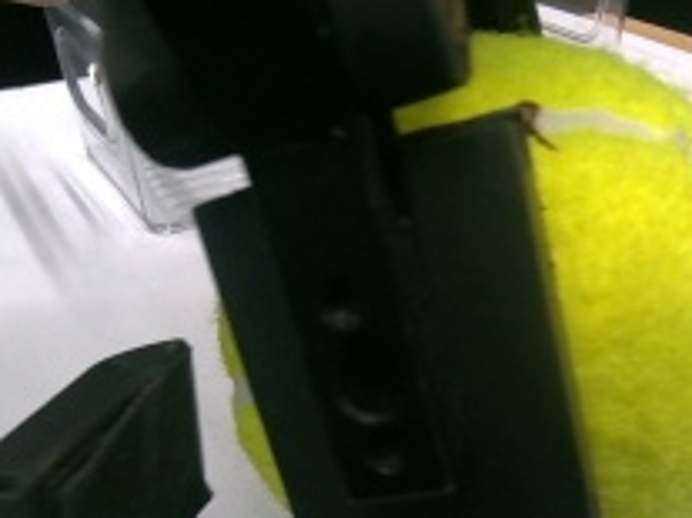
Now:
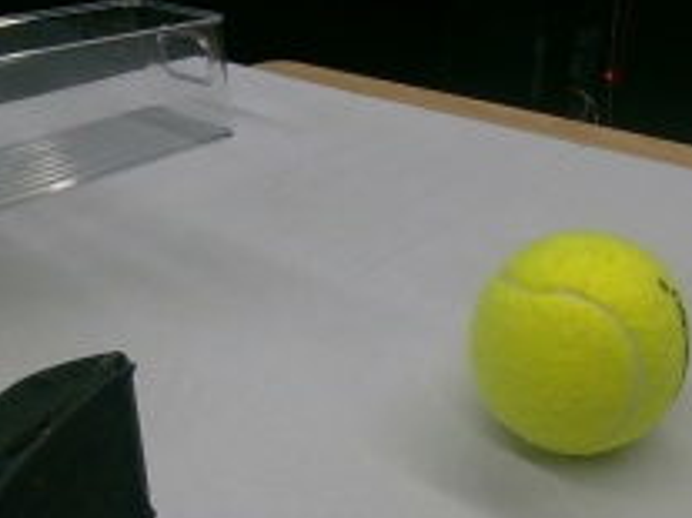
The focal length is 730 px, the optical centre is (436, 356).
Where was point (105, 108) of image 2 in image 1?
hidden
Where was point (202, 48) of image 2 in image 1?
out of view
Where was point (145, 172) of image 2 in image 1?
hidden
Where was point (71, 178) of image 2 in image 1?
hidden
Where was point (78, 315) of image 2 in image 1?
hidden
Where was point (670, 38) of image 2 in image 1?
out of view
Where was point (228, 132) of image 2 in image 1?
hidden
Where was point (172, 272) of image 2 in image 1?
hidden
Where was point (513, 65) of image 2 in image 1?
out of view
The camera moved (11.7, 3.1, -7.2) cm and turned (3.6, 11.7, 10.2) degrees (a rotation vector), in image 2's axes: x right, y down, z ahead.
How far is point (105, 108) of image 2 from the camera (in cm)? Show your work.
Match in image 1: hidden, so can't triangulate
Depth ≈ 40.3 cm
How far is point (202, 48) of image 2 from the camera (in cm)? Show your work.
Match in image 1: out of view, so can't triangulate
Depth ≈ 43.6 cm
